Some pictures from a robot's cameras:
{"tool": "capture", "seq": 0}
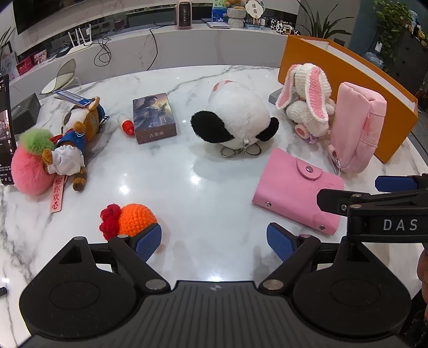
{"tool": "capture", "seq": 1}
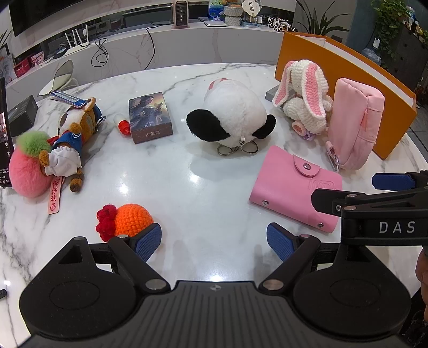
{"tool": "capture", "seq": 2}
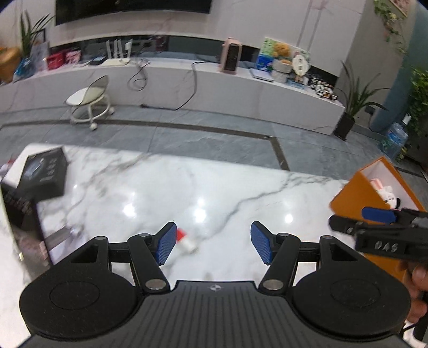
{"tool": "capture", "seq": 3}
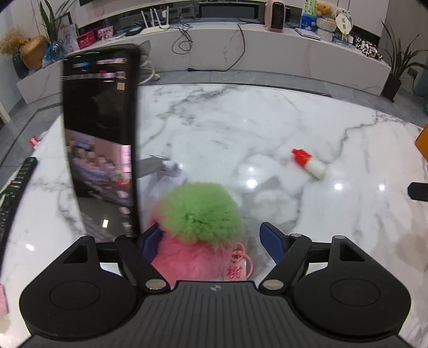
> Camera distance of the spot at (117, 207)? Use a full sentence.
In camera coordinates, the spot at (117, 207) has a depth of 12.1 centimetres.
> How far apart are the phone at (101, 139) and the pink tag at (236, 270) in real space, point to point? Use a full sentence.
The phone at (101, 139) and the pink tag at (236, 270) sit about 14.9 centimetres from each other.
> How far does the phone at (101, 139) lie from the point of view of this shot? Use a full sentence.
Looking through the camera, the phone at (101, 139) is about 10.0 centimetres away.
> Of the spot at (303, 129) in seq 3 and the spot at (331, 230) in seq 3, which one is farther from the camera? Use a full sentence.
Of the spot at (331, 230) in seq 3 and the spot at (303, 129) in seq 3, the more distant from the viewpoint is the spot at (303, 129) in seq 3.
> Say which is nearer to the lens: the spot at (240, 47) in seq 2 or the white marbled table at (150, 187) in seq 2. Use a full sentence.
Of the spot at (240, 47) in seq 2 and the white marbled table at (150, 187) in seq 2, the shallower in depth is the white marbled table at (150, 187) in seq 2.
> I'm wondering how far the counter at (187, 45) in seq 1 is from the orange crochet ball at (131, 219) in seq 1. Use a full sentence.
The estimated distance from the counter at (187, 45) in seq 1 to the orange crochet ball at (131, 219) in seq 1 is 141.9 centimetres.
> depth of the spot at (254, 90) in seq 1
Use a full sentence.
The spot at (254, 90) in seq 1 sits 35.8 centimetres from the camera.
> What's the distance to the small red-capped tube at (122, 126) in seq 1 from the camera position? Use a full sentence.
In camera coordinates, the small red-capped tube at (122, 126) in seq 1 has a depth of 26.0 centimetres.
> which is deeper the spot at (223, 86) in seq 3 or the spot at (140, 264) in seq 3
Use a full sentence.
Between the spot at (140, 264) in seq 3 and the spot at (223, 86) in seq 3, the one that lies farther from the camera is the spot at (223, 86) in seq 3.
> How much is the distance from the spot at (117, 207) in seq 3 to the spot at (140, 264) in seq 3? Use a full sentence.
Going straight from the spot at (117, 207) in seq 3 to the spot at (140, 264) in seq 3 covers 6.2 centimetres.
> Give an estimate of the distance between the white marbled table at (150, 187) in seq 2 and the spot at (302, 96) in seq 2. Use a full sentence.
Between the white marbled table at (150, 187) in seq 2 and the spot at (302, 96) in seq 2, the distance is 136.0 centimetres.
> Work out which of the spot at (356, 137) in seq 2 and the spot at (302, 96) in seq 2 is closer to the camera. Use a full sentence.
Weighing the spot at (356, 137) in seq 2 against the spot at (302, 96) in seq 2 for camera distance, the nearer is the spot at (302, 96) in seq 2.
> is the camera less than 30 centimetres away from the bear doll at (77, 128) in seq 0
Yes
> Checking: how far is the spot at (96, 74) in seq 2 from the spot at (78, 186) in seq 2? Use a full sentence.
The spot at (78, 186) in seq 2 lies at a distance from the spot at (96, 74) in seq 2 of about 119.7 centimetres.
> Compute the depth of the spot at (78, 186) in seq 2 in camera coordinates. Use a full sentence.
Relative to the camera, the spot at (78, 186) in seq 2 sits at a depth of 32.7 centimetres.
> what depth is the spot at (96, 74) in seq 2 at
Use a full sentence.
The spot at (96, 74) in seq 2 appears at a camera distance of 107.4 centimetres.
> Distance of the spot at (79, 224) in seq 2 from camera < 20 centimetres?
No
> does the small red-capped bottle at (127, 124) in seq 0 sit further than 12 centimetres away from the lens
Yes
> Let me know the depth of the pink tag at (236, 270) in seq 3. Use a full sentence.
The distance from the camera to the pink tag at (236, 270) in seq 3 is 16.5 centimetres.
